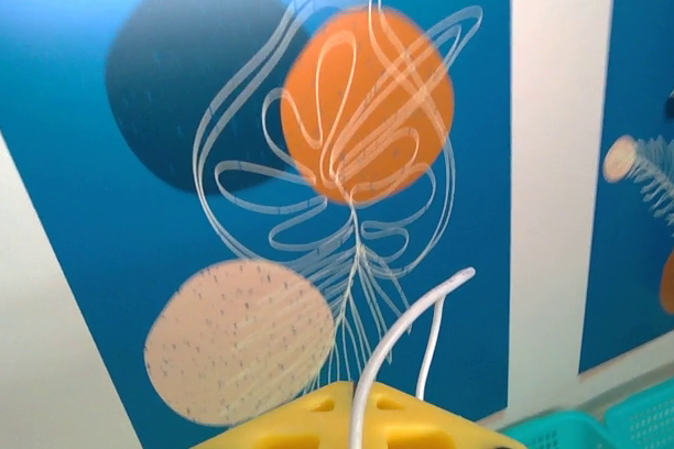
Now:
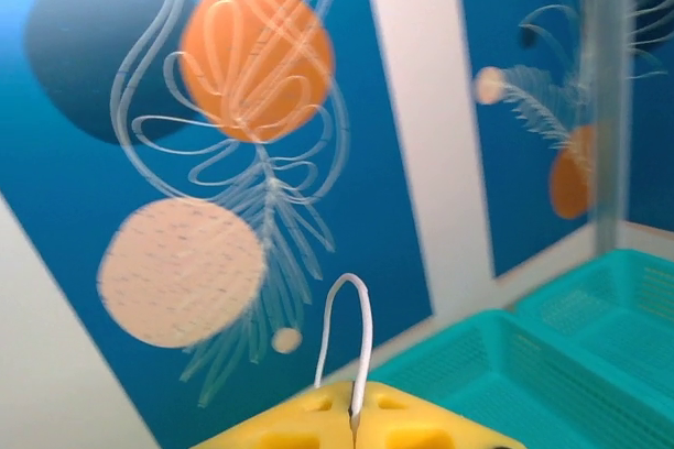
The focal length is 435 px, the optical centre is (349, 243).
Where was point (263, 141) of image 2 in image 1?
[358, 203]
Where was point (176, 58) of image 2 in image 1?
[277, 99]
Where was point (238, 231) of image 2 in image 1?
[311, 302]
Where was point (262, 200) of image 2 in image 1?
[344, 270]
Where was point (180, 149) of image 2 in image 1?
[262, 203]
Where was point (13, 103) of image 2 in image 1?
[81, 138]
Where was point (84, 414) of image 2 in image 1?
out of view
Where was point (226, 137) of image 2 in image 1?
[316, 194]
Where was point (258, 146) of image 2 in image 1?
[351, 208]
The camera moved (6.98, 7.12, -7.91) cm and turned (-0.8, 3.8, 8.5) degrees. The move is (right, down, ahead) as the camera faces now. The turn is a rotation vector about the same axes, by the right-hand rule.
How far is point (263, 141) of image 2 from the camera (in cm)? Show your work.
Same point in image 1: (358, 203)
Lens distortion: small
With the camera's turn undone = (358, 203) rotated by (0.8, -3.8, -8.5) degrees = (323, 198)
Disparity in x = 323 - 263 = 60 px
Pixels from centre = 323 - 349 = -26 px
Depth = (focal length * move right - pixels from centre * move ahead) / disparity = (435 * 6.98 - (-26) * (-7.91)) / 60 = (3036.3 - 205.66) / 60 = 2830.64 / 60 = 47.2 cm
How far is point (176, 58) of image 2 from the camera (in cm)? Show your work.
Same point in image 1: (277, 99)
Lens distortion: small
With the camera's turn undone = (277, 99) rotated by (0.8, -3.8, -8.5) degrees = (225, 105)
Disparity in x = 225 - 176 = 49 px
Pixels from centre = 225 - 349 = -124 px
Depth = (focal length * move right - pixels from centre * move ahead) / disparity = (435 * 6.98 - (-124) * (-7.91)) / 49 = (3036.3 - 980.84) / 49 = 2055.46 / 49 = 41.9 cm
